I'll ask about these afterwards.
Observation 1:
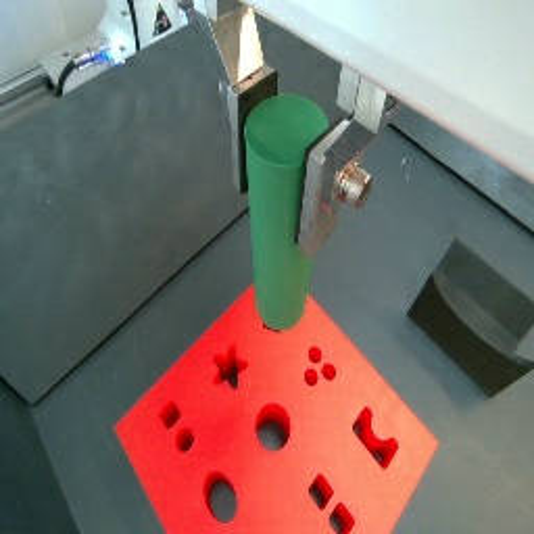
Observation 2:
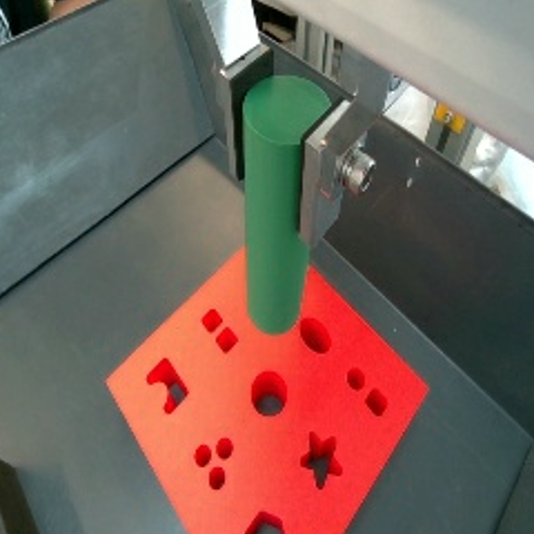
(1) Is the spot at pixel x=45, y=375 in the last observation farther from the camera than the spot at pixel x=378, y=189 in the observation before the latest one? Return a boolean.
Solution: False
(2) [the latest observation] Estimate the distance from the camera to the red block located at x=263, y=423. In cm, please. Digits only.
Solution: 32.6
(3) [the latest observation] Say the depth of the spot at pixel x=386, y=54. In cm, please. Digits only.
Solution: 7.4
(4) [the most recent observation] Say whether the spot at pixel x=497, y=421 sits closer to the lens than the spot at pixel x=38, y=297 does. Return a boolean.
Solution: True
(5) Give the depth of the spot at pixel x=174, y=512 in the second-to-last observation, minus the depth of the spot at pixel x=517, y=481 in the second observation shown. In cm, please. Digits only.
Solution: -6.1
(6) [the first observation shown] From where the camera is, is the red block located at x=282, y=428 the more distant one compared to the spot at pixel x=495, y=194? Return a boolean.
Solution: False
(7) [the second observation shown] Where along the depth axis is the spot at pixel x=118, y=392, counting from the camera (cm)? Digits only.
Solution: 33.9
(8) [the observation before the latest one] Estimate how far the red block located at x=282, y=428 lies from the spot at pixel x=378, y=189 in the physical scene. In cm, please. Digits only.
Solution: 33.6
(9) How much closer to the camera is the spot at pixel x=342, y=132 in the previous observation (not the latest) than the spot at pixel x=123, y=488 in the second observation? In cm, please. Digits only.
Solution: 23.4
